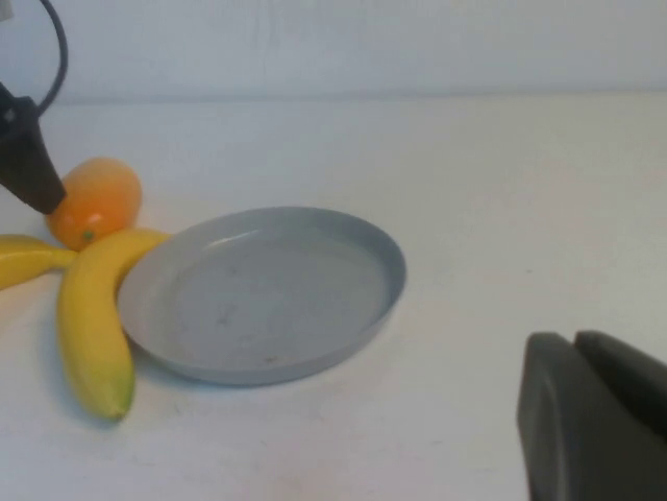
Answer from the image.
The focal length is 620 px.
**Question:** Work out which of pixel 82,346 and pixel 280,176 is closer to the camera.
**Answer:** pixel 82,346

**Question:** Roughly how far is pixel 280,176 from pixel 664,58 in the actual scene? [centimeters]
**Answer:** 43.3 cm

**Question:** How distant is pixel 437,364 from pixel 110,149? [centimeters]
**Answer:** 40.9 cm

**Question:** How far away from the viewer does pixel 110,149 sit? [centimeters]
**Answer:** 60.3 cm

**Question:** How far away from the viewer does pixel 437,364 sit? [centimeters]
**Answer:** 33.5 cm

